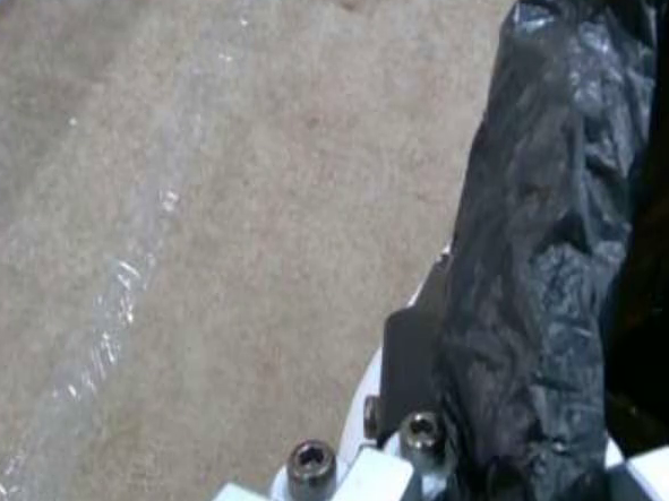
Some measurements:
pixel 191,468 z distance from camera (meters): 0.48
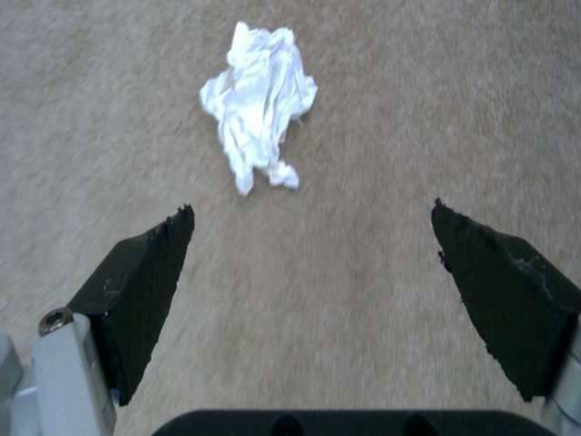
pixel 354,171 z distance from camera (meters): 0.27
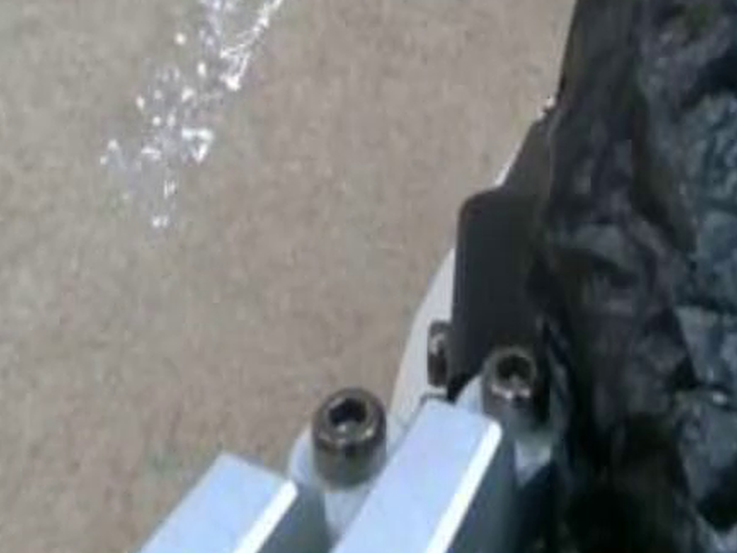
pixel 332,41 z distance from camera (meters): 0.53
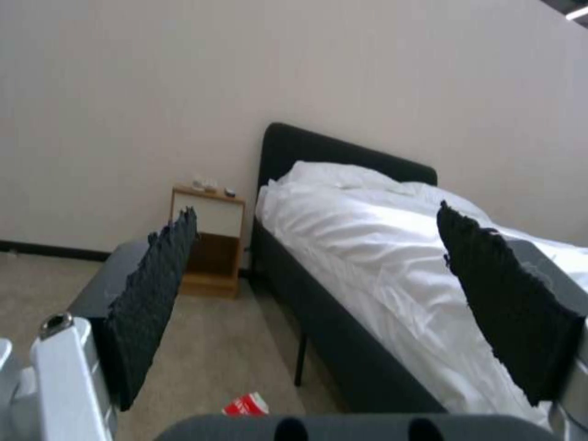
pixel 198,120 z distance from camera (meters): 1.86
